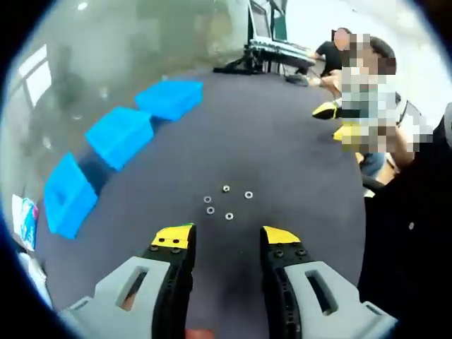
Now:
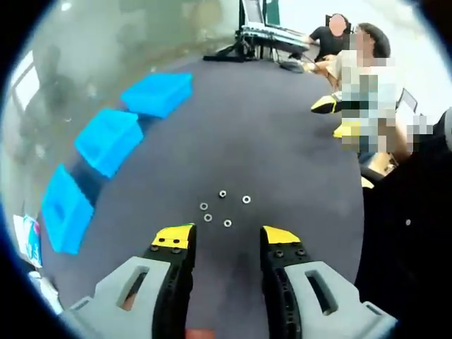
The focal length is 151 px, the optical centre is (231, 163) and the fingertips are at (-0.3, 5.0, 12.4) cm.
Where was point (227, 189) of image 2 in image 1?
[230, 185]
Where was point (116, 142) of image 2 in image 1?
[127, 136]
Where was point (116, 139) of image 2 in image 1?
[128, 133]
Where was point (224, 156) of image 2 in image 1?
[230, 157]
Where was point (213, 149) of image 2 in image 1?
[219, 150]
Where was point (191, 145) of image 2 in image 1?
[199, 145]
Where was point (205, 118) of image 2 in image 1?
[214, 123]
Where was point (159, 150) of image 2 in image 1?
[169, 148]
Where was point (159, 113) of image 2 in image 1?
[169, 116]
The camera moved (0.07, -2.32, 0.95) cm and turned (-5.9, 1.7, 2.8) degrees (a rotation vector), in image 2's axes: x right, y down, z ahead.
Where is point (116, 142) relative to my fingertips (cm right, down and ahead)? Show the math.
Same point in image 1: (127, 136)
Lens distortion: too large to triangulate
Depth by eye ≈ 19.2 cm
Right of the camera ≈ -19.0 cm
Down from the camera ≈ -3.5 cm
Offset = (right, down, depth) − fingertips = (-19.0, -3.5, 19.2) − (-0.3, 5.0, 12.4) = (-18.7, -8.5, 6.8) cm
Would closing now pinch that exact spot? no
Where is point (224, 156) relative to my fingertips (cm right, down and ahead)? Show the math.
Same point in image 1: (230, 157)
Lens distortion: small
Without the rotation = (230, 157) rotated by (5.9, -1.7, -2.8) degrees = (225, 141)
Parallax in y = 141 − 156 = -15 px
Pixels from centre = 141 − 163 = -22 px
Depth = (focal length × move down − pixels from centre × move ahead) ÷ parallax = (151 × (-2.32) − (-22) × 0.95) ÷ (-15) = (-350.32 − (-20.9)) ÷ (-15) = -329.42 ÷ (-15) = 22.0 cm
Right of the camera = (x − centre x) × depth ÷ focal length = (224 − 231) × 22.0 ÷ 151 = -1.0 cm
Down from the camera = (y − centre y) × depth ÷ focal length = (156 − 163) × 22.0 ÷ 151 = -1.0 cm
Offset = (right, down, depth) − fingertips = (-1.0, -1.0, 22.0) − (-0.3, 5.0, 12.4) = (-0.7, -6.0, 9.6) cm
Would closing now pinch that exact spot? no
